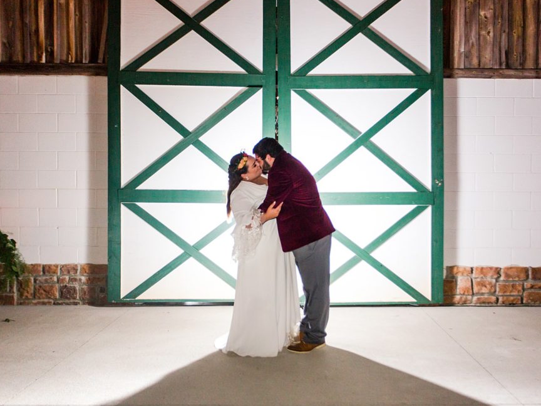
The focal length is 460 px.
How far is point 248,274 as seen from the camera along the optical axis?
3485 mm

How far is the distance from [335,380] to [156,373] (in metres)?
1.20

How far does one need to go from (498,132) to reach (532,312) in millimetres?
1900

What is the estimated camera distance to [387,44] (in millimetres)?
4898

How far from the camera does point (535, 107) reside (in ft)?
16.2

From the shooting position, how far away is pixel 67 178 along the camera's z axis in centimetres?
499

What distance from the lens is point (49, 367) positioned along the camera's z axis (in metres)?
3.25

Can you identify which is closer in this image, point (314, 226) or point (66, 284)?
point (314, 226)

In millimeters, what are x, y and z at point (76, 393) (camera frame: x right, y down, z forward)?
(-1181, 1159, 2846)

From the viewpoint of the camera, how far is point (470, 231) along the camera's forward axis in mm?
5021

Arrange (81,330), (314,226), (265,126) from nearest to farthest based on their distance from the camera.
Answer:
(314,226)
(81,330)
(265,126)

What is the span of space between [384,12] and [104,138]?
10.7 ft

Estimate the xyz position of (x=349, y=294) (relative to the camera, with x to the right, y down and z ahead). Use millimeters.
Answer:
(842, 983, 4964)

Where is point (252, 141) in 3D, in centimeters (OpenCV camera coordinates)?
(-20, -65, 494)

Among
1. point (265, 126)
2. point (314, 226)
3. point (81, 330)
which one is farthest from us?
point (265, 126)

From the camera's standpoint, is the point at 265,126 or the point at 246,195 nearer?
the point at 246,195

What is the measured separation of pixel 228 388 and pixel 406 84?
3.55 metres

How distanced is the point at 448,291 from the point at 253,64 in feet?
10.6

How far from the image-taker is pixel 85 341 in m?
3.80

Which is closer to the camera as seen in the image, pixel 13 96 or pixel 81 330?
pixel 81 330

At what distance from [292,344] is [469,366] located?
4.21 ft

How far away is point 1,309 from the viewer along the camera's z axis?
15.7ft

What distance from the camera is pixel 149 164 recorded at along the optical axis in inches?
194
